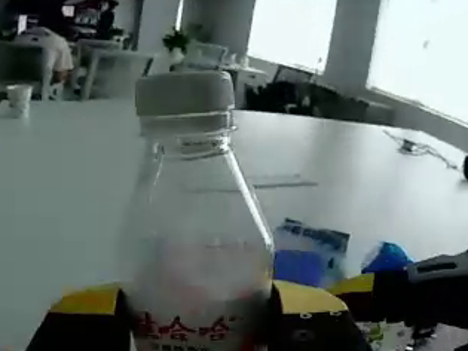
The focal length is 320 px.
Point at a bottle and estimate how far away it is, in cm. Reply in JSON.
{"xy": [195, 240], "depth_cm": 8.7}
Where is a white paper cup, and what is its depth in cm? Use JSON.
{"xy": [20, 94], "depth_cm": 72.6}
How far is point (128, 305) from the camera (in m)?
0.097
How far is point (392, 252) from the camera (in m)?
0.331
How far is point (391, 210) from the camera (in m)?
0.547
